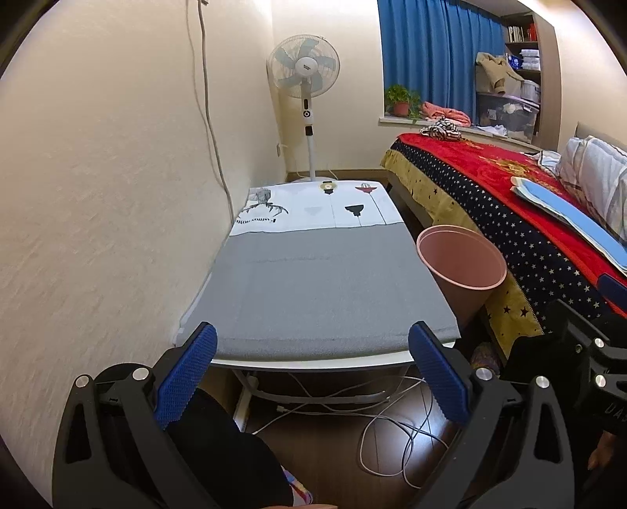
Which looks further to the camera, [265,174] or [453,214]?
[265,174]

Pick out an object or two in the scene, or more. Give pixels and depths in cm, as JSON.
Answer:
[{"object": "grey mat", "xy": [325, 285], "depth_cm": 44.9}, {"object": "white printed cloth", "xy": [313, 207], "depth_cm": 72.3}, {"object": "low table", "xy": [313, 364], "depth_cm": 32.8}]

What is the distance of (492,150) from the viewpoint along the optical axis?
0.98m

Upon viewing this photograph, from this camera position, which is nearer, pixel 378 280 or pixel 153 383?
pixel 153 383

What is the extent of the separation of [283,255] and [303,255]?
4.5 cm

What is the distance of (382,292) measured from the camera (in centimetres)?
42.0

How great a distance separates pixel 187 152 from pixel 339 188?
539mm

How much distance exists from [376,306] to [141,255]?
382 millimetres

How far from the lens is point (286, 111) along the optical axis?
5.075 ft

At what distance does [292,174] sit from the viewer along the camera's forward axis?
1.83 m

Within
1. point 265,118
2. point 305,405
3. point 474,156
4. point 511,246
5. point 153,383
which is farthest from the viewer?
point 265,118

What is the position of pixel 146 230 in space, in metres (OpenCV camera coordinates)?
(-0.252, -0.037, 0.299)

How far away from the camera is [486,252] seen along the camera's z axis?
53.4 cm

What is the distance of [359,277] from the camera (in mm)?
460

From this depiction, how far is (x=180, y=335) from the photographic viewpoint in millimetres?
352

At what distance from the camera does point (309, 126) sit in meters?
1.44

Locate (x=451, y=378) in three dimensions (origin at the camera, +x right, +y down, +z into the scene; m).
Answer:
(0.047, 0.042, 0.066)

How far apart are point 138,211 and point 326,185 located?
659 millimetres
